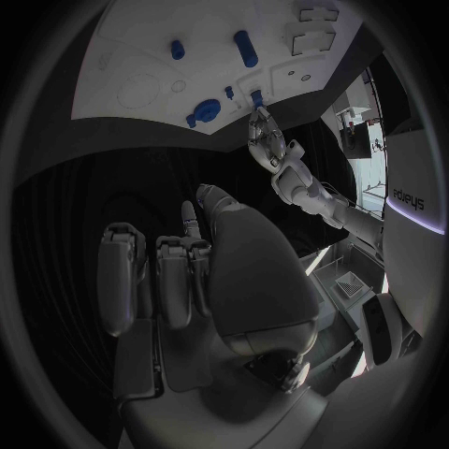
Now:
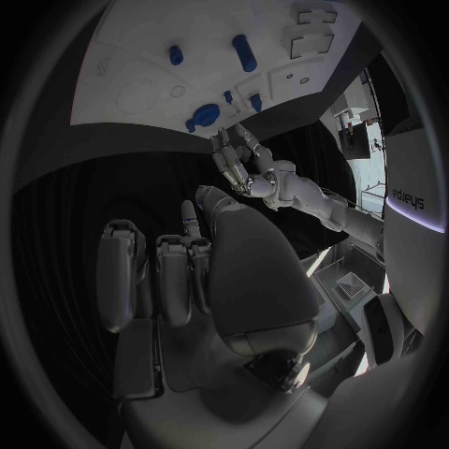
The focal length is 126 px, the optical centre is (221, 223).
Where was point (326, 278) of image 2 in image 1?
[326, 277]
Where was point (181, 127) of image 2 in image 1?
[182, 122]
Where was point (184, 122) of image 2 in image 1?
[185, 117]
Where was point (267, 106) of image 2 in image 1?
[269, 102]
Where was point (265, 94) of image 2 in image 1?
[266, 91]
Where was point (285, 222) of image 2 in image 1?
[285, 219]
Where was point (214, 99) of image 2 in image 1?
[215, 95]
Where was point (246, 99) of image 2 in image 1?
[247, 95]
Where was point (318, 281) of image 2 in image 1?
[317, 279]
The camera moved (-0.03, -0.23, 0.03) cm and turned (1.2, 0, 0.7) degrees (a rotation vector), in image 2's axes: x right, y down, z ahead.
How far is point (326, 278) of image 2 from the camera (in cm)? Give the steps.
Same point in image 1: (326, 277)
Lens distortion: too large to triangulate
Estimated depth ≈ 201.6 cm
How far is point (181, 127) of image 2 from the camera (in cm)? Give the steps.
Same point in image 1: (182, 122)
Lens distortion: too large to triangulate
Estimated depth ≈ 26.3 cm
